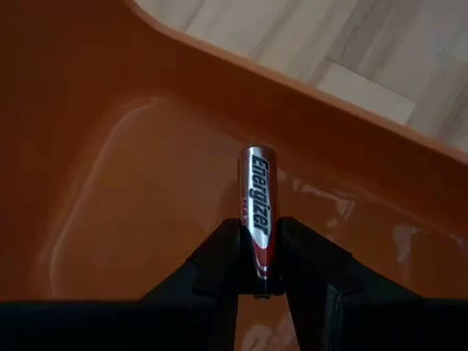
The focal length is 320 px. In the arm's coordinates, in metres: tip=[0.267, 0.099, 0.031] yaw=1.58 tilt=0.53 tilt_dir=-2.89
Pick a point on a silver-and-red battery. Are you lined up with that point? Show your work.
Silver-and-red battery: pixel (257, 185)
Going straight down, the gripper lands at: (254, 233)
Offset right in the picture ~ 0.002 m
Offset up in the picture ~ 0.016 m
Picture right, in the arm's axes = (cos(yaw), sin(yaw)) = (cos(1.58), sin(1.58)) = (-0.009, 1.000)
Picture up, in the arm's axes = (-sin(yaw), cos(yaw)) = (-1.000, -0.009)
Move = offset right * picture right + offset up * picture up = 0.002 * (-0.009, 1.000) + 0.016 * (-1.000, -0.009) = (-0.016, 0.002) m
Goal = tip + move = (0.267, 0.099) + (-0.016, 0.002) = (0.251, 0.101) m
Length of the move = sqrt((-0.016)**2 + 0.002**2) = 0.016 m
Lined up (within 0.02 m)? 0.016 < 0.02, so yes
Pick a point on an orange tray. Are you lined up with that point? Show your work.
Orange tray: pixel (105, 146)
Going straight down, the gripper lands at: (254, 233)
Offset right in the picture ~ -0.075 m
Offset up in the picture ~ 0.043 m
Picture right, in the arm's axes = (cos(yaw), sin(yaw)) = (cos(1.58), sin(1.58)) = (-0.009, 1.000)
Picture up, in the arm's axes = (-sin(yaw), cos(yaw)) = (-1.000, -0.009)
Move = offset right * picture right + offset up * picture up = -0.075 * (-0.009, 1.000) + 0.043 * (-1.000, -0.009) = (-0.042, -0.075) m
Goal = tip + move = (0.267, 0.099) + (-0.042, -0.075) = (0.225, 0.024) m
Length of the move = sqrt((-0.042)**2 + (-0.075)**2) = 0.086 m
Lined up (within 0.02 m)? 0.086 >= 0.02, so no
